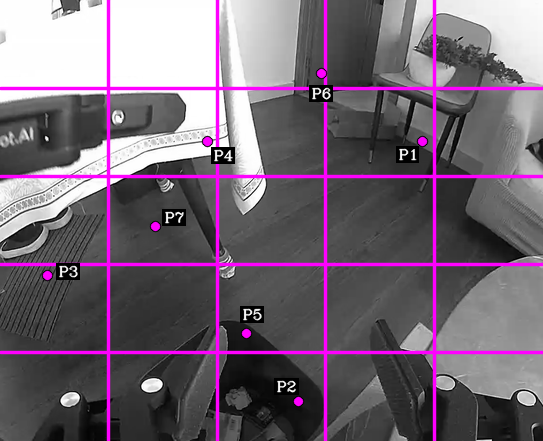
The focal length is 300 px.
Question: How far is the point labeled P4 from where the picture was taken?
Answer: Estimated at 47.4 cm.

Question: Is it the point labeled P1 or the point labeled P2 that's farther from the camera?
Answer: That's the point labeled P1.

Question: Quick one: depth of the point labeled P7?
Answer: Estimated at 101.3 cm.

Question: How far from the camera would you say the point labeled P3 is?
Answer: That's 82.7 cm.

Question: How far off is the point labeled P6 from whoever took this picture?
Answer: Close to 216.9 cm.

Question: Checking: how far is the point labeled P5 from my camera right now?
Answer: 42.8 cm, roughly.

